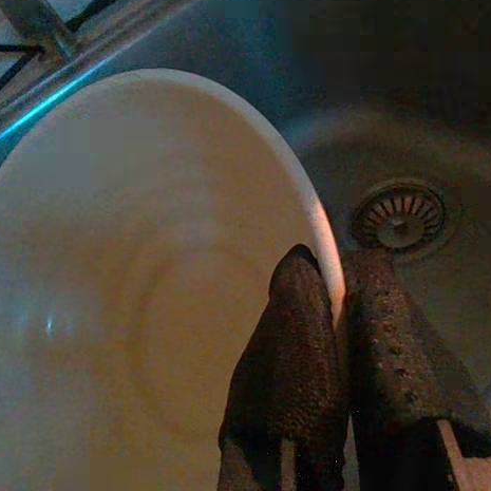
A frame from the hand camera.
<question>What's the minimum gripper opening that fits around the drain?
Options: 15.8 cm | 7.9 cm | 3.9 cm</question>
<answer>7.9 cm</answer>
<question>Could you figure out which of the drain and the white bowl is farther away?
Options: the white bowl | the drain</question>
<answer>the drain</answer>
